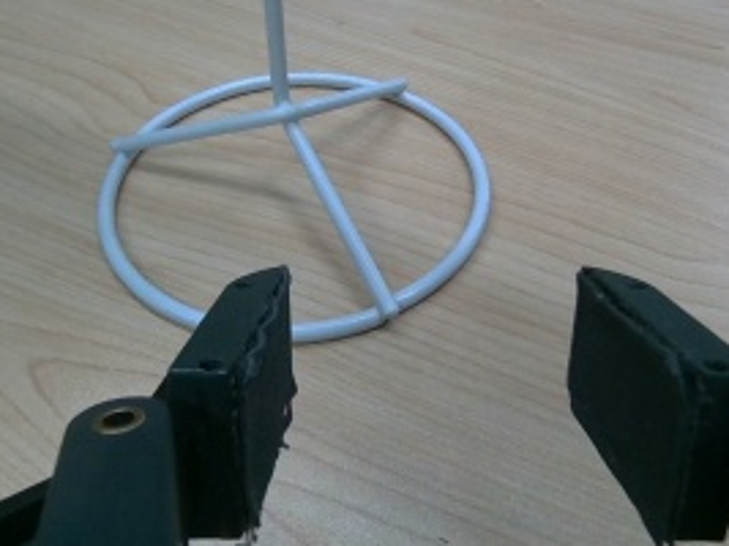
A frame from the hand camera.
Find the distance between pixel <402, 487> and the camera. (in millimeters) 144 millimeters
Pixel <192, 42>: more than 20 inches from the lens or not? nope
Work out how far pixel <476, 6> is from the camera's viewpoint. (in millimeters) 305 millimeters
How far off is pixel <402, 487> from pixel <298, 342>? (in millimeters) 50 millimeters
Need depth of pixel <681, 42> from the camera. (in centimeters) 28.1 centimeters
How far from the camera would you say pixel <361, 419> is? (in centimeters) 15.5 centimeters
